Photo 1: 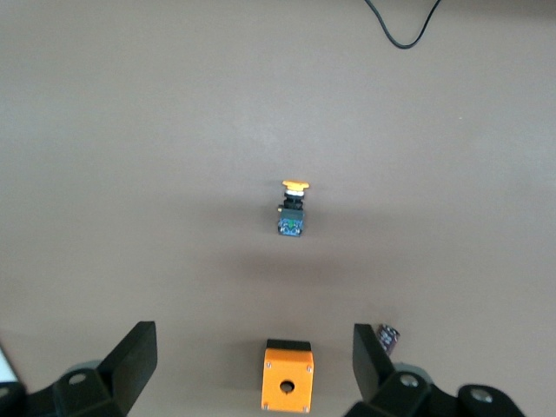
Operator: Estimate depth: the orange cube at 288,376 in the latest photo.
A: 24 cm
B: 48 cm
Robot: B
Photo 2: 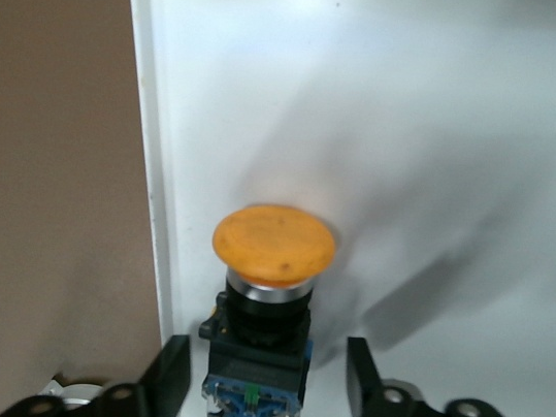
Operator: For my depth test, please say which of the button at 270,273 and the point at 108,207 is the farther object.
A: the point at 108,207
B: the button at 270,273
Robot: A
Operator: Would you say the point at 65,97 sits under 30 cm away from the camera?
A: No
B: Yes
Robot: A
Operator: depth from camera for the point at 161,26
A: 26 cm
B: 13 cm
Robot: B
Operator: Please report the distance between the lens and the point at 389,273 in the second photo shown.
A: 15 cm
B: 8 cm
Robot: A
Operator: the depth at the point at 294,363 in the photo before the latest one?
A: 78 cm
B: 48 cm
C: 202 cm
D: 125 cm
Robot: B
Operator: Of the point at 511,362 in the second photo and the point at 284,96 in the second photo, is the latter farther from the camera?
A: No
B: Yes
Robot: A
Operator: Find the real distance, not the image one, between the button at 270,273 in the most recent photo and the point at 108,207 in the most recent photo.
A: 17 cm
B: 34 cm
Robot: B
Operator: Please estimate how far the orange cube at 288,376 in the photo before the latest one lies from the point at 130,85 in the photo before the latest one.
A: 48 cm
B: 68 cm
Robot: A
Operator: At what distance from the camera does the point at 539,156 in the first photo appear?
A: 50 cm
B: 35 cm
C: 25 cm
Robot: A
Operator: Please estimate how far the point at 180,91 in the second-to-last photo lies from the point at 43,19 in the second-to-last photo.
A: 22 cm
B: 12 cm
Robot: A
